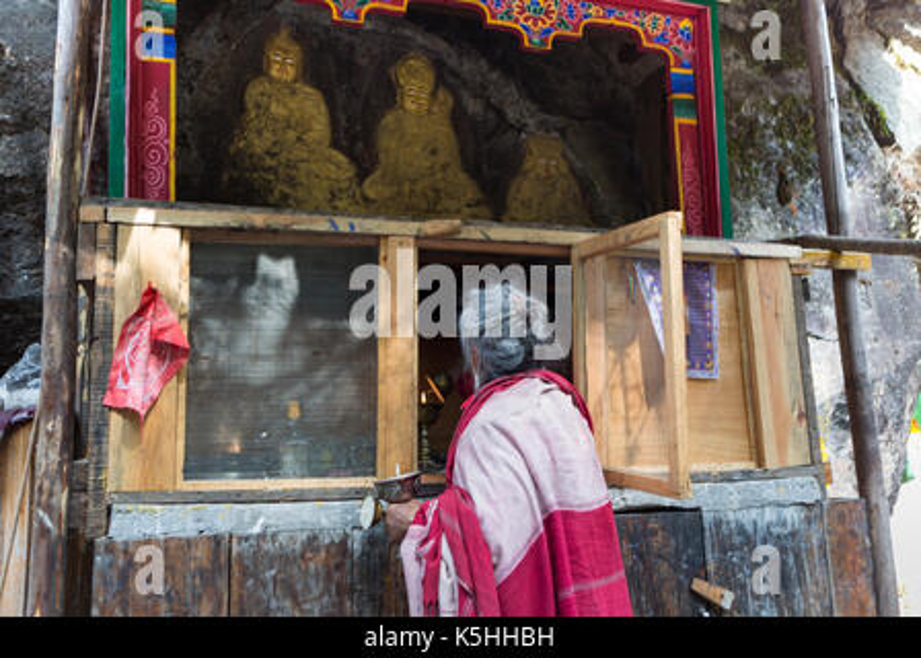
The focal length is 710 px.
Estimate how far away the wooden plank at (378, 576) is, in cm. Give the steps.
Endpoints: (378, 525), (387, 616)
True size ≈ 37.9 cm
Apparent size = √((387 − 378)² + (616 − 525)²) = 91 px
Depth = focal length × true size / apparent size = 710 × 37.9 / 91 = 295.7 cm
